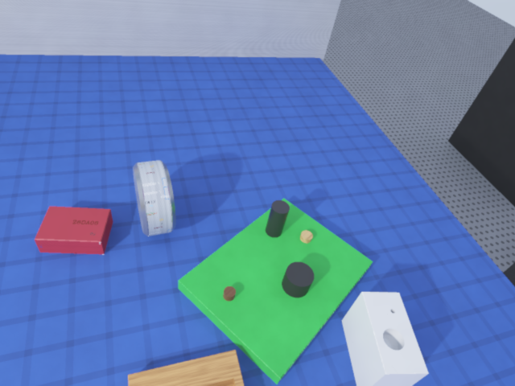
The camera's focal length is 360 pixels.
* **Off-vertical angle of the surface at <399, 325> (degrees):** 90
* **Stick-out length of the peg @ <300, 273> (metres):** 0.02
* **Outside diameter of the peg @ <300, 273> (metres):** 0.03
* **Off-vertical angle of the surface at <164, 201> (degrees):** 40
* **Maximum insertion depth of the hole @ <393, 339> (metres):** 0.01
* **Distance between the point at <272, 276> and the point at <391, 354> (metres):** 0.14
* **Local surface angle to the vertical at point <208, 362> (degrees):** 90
